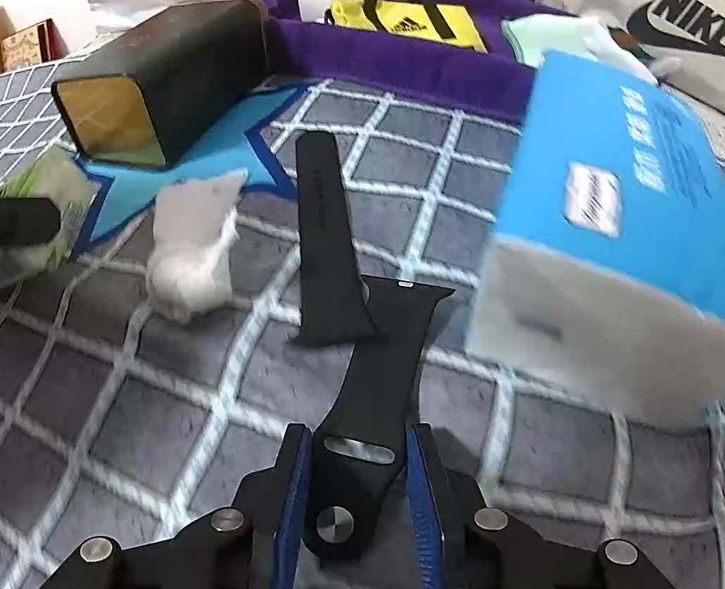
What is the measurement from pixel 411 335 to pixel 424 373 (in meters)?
0.014

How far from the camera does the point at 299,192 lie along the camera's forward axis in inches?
7.46

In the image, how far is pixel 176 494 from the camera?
0.112 meters

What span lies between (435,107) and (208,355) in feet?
0.616

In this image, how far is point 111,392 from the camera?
0.130 metres

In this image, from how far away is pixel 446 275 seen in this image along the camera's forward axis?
0.161 meters

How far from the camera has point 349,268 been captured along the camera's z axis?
16.1 cm

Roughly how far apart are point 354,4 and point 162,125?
17.4 cm

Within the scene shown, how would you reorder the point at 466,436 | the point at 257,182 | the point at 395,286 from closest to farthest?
the point at 466,436
the point at 395,286
the point at 257,182

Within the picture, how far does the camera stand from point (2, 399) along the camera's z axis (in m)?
0.125

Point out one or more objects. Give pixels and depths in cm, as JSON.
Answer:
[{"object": "crumpled white tissue", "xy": [199, 257], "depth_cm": 14.0}, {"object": "blue tissue pack", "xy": [625, 229], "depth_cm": 9.6}, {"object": "black watch strap", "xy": [361, 468], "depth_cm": 11.6}]

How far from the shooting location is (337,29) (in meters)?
0.230

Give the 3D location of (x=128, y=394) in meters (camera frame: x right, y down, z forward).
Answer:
(-0.080, 0.033, 0.130)

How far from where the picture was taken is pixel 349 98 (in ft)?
0.788

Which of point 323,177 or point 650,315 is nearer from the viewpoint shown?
point 650,315

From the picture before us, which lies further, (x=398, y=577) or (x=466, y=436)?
(x=466, y=436)

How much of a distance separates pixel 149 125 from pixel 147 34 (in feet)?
0.221

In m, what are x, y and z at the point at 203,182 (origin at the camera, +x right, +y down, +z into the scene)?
(-0.075, -0.055, 0.194)
